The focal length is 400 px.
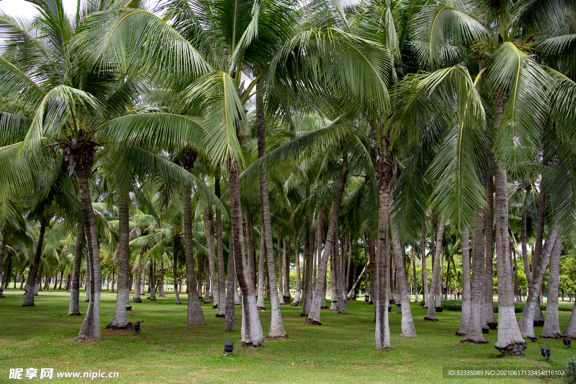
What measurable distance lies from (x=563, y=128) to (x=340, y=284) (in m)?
16.5

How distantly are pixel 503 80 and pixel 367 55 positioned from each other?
3178 mm

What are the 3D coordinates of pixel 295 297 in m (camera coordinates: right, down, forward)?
(0.54, 7.54, 28.66)

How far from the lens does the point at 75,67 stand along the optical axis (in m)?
9.88

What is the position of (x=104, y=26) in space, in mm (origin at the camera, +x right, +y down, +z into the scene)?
(-3622, -3272, 7879)

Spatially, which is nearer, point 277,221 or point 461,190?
point 461,190

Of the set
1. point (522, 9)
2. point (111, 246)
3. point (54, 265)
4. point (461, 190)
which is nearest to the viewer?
point (461, 190)

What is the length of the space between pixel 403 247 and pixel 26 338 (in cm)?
1251

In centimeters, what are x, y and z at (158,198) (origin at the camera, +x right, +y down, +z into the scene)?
(-567, 27, 1756)

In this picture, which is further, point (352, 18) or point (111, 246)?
point (111, 246)

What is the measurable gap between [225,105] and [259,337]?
605cm

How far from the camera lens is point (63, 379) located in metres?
7.02

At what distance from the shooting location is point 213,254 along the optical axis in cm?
1773

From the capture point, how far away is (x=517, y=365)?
8.65m

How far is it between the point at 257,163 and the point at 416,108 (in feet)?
15.3

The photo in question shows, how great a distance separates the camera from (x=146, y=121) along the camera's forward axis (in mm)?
9719

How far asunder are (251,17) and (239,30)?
470 millimetres

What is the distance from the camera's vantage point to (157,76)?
1018cm

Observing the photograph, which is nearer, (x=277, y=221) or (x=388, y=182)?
(x=388, y=182)

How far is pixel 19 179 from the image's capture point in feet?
32.5

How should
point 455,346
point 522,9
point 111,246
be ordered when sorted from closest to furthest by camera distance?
point 522,9 → point 455,346 → point 111,246

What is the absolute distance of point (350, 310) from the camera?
85.4 ft

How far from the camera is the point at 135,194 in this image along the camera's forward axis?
14789mm
